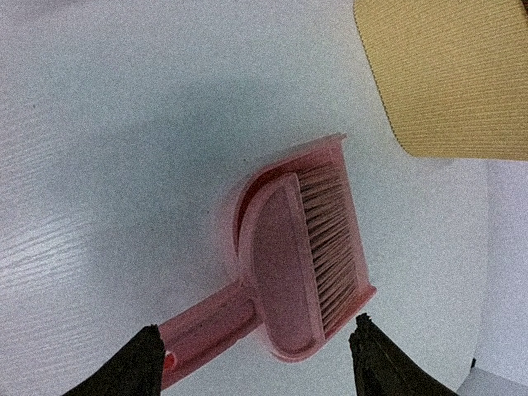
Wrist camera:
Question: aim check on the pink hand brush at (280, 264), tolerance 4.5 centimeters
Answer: yes

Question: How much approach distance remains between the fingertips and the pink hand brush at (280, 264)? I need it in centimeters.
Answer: The pink hand brush at (280, 264) is 6.8 centimeters ahead.

